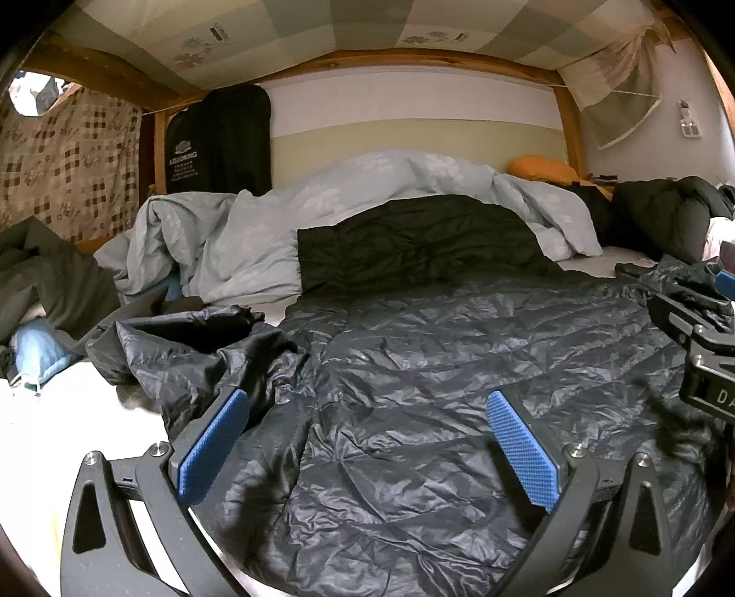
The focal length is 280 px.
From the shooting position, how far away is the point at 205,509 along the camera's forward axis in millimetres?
89

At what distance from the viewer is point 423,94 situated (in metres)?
0.930

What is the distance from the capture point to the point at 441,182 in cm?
69.5

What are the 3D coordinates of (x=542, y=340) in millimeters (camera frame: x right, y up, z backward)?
(157, -30, -214)

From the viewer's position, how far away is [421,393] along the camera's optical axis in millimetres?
179

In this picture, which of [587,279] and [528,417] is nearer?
[528,417]

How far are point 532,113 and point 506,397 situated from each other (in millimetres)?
1487

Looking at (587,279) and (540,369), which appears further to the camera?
(587,279)

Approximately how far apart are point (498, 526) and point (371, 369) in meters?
0.142

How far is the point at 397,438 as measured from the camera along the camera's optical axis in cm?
13.5

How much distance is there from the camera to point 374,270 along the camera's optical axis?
521mm

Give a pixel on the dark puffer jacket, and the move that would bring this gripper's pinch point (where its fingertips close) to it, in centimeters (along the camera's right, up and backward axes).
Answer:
[459, 368], offset (7.2, -1.2, -7.3)

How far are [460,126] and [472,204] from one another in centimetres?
72.1

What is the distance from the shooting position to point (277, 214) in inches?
25.74

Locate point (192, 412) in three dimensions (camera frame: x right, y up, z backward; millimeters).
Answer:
(-92, -56, -122)

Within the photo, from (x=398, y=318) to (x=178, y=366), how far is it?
0.765ft

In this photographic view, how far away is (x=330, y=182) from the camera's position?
0.664 m

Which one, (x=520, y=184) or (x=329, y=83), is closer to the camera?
(x=520, y=184)
